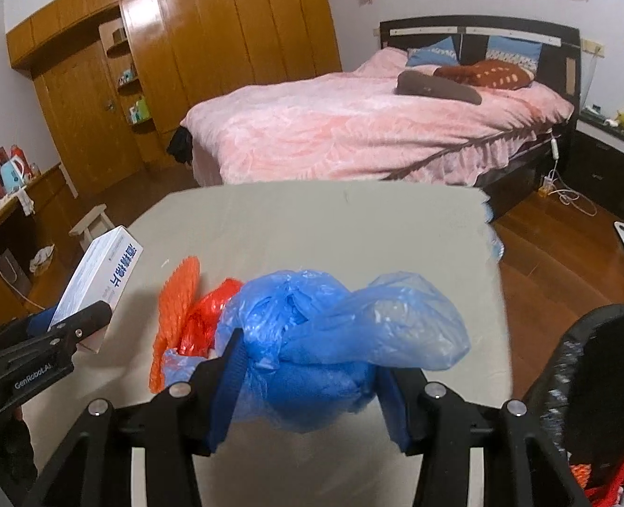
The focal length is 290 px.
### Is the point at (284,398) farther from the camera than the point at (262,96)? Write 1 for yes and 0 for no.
0

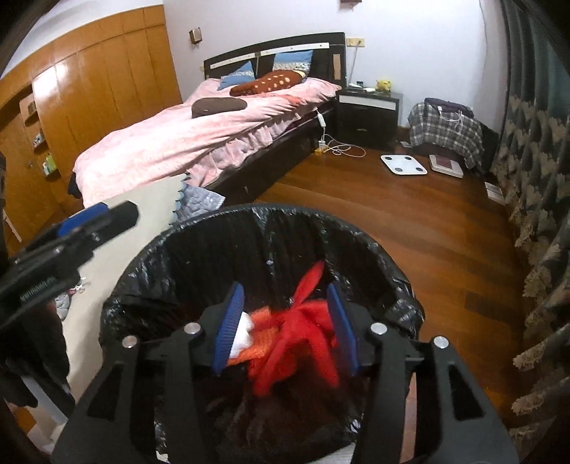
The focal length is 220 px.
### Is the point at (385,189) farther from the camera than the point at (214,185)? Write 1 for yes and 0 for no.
1

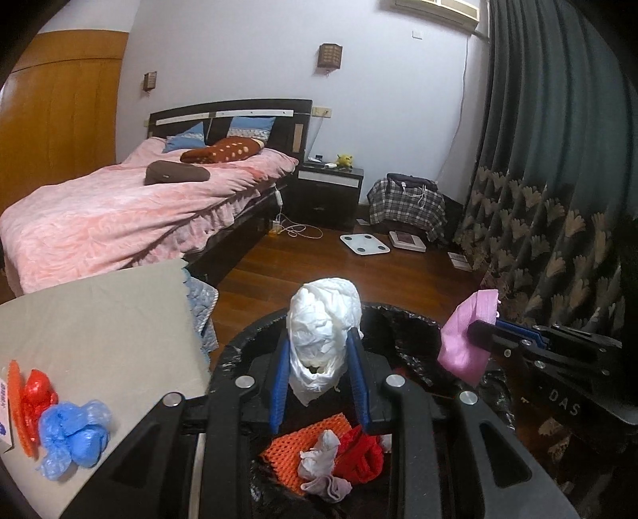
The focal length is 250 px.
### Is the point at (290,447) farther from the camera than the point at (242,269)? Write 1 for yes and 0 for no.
0

